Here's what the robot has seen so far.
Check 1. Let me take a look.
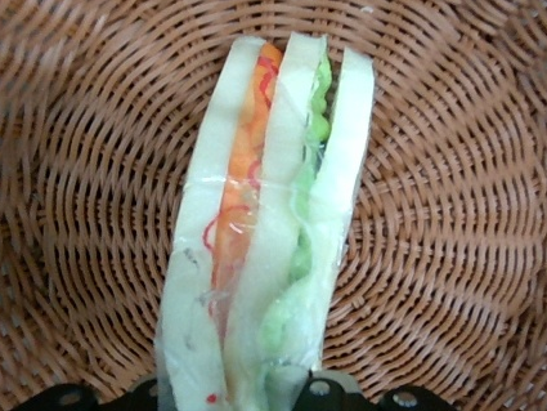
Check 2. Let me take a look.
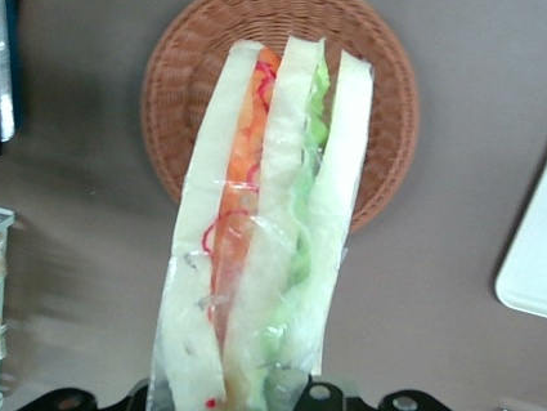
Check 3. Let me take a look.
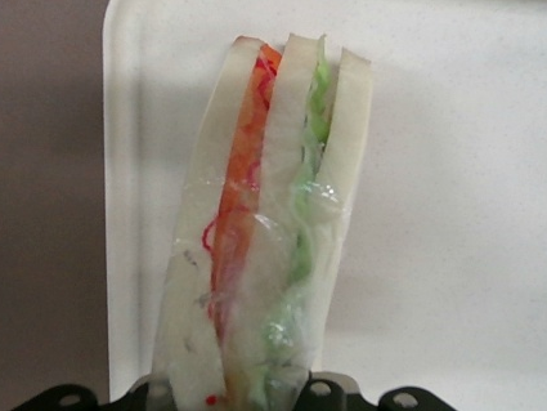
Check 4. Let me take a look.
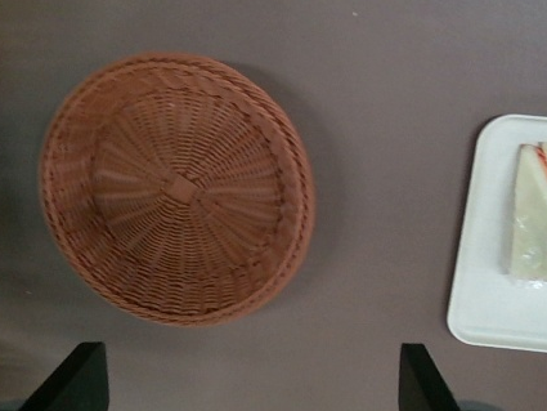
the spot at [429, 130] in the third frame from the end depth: 56.4 cm
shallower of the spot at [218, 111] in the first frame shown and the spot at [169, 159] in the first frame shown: the spot at [218, 111] in the first frame shown
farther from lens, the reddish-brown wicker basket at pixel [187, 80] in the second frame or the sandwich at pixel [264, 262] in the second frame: the reddish-brown wicker basket
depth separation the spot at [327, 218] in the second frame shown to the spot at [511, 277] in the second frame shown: 47.0 cm
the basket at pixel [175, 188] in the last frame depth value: 55.9 cm
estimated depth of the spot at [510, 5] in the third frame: 17.8 cm
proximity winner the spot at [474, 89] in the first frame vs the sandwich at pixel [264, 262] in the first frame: the sandwich at pixel [264, 262] in the first frame
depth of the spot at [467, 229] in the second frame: 59.8 cm
